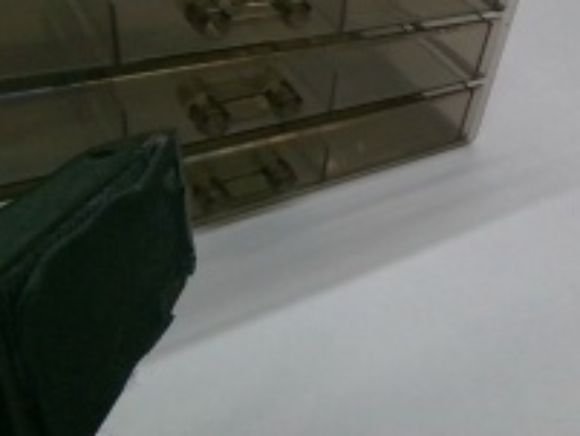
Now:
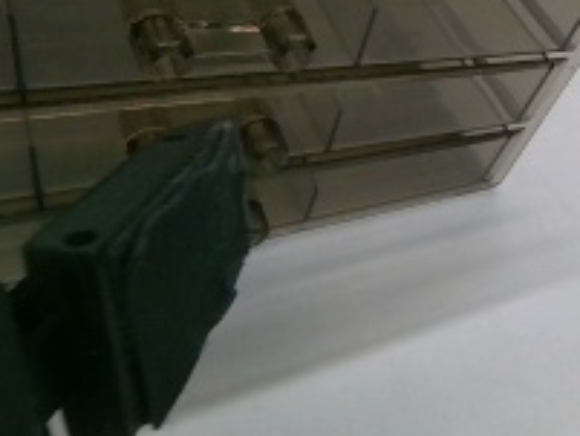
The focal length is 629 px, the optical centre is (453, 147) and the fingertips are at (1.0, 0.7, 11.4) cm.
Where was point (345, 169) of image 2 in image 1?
[347, 126]
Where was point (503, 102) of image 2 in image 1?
[458, 63]
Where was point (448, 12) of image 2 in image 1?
out of view
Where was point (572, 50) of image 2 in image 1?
[503, 9]
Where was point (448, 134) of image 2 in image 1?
[421, 93]
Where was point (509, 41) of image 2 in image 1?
[448, 8]
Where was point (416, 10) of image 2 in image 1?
out of view
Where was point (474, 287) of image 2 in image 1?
[467, 212]
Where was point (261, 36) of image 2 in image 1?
[271, 7]
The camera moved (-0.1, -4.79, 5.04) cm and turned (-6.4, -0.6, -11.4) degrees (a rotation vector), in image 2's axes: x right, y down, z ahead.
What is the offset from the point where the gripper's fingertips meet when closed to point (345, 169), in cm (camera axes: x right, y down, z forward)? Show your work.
In image 1: (347, 126)
Lens distortion: small
With the camera's turn undone = (347, 126) rotated by (6.4, 0.6, 11.4) degrees = (366, 35)
Shift in y = 35 − 169 = -134 px
Pixels from centre = 35 − 147 = -112 px
Depth = (focal length × move down − pixels from centre × move ahead) ÷ shift = (629 × (-4.79) − (-112) × 5.04) ÷ (-134) = (-3012.91 − (-564.48)) ÷ (-134) = -2448.43 ÷ (-134) = 18.3 cm
Right of the camera = (x − centre x) × depth ÷ focal length = (345 − 453) × 18.3 ÷ 629 = -3.1 cm
Down from the camera = (y − centre y) × depth ÷ focal length = (169 − 147) × 18.3 ÷ 629 = 0.6 cm
Offset = (right, down, depth) − fingertips = (-3.1, 0.6, 18.3) − (1.0, 0.7, 11.4) = (-4.1, -0.1, 6.9) cm
Between the fingers? no
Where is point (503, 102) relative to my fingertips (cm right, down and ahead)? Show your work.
In image 1: (458, 63)
Lens distortion: small
With the camera's turn undone = (458, 63) rotated by (6.4, 0.6, 11.4) degrees = (489, -6)
Shift in y = -6 − 102 = -108 px
Pixels from centre = -6 − 147 = -153 px
Depth = (focal length × move down − pixels from centre × move ahead) ÷ shift = (629 × (-4.79) − (-153) × 5.04) ÷ (-108) = (-3012.91 − (-771.12)) ÷ (-108) = -2241.79 ÷ (-108) = 20.8 cm
Right of the camera = (x − centre x) × depth ÷ focal length = (503 − 453) × 20.8 ÷ 629 = 1.7 cm
Down from the camera = (y − centre y) × depth ÷ focal length = (102 − 147) × 20.8 ÷ 629 = -1.5 cm
Offset = (right, down, depth) − fingertips = (1.7, -1.5, 20.8) − (1.0, 0.7, 11.4) = (0.7, -2.2, 9.4) cm
Between the fingers? no
